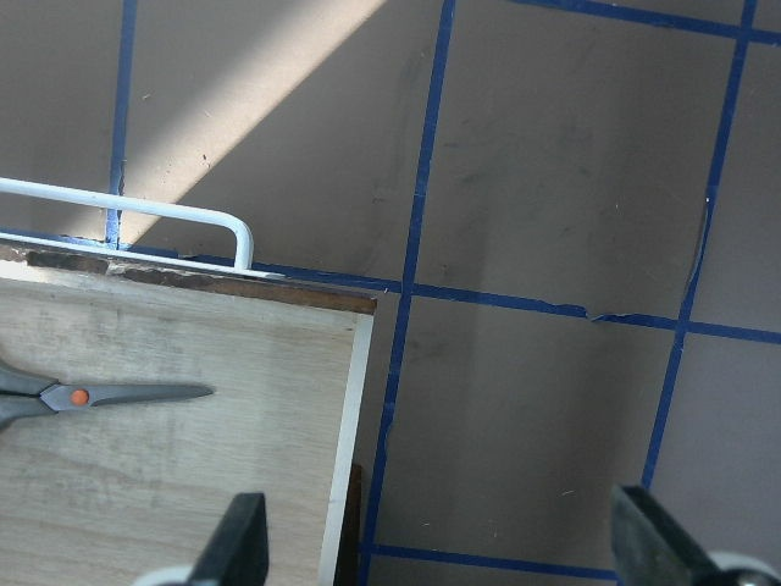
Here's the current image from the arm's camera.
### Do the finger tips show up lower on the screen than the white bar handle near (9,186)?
yes

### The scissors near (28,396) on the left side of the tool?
yes

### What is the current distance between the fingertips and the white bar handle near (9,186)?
around 11.7 in

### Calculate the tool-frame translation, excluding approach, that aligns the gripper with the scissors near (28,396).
left 9.3 in; down 0.9 in

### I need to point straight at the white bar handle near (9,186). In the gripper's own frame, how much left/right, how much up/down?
left 8.9 in; up 4.0 in

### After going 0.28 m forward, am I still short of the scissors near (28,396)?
no

